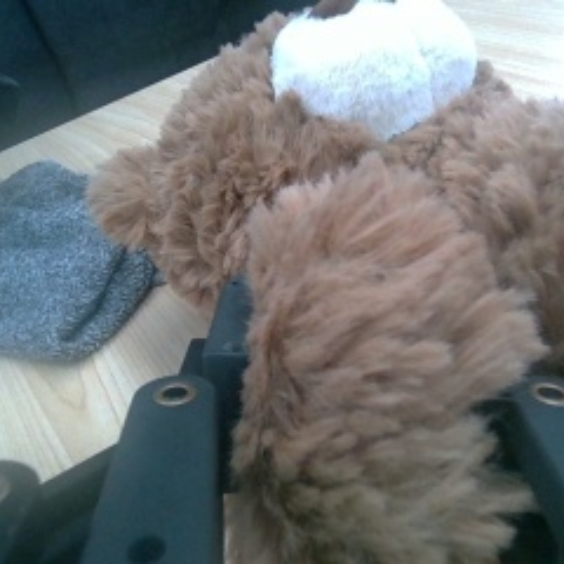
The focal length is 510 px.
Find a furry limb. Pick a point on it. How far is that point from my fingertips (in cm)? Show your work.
Where the fingertips would meet: at (328, 311), depth: about 11.2 cm
Furry limb: at (367, 388), depth: about 7.1 cm
Forward = object depth - fingertip depth = 7.1 - 11.2 = -4.1 cm
Right of the fingertips: about 0.2 cm
Down from the fingertips: about 0.8 cm
Total distance = sqrt(forward^2 + right^2 + down^2) = sqrt((-4.1)^2 + 0.2^2 + 0.8^2) = 4.2 cm
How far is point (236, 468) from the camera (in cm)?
7.4
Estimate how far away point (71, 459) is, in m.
0.188
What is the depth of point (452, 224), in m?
0.085
